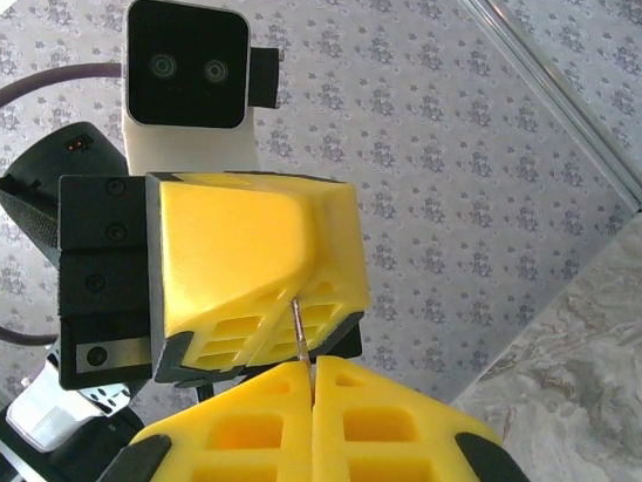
Q1. Estimate the distance between the fingertips and the key at (299, 333). I need it in centimetres.
A1. 1.1

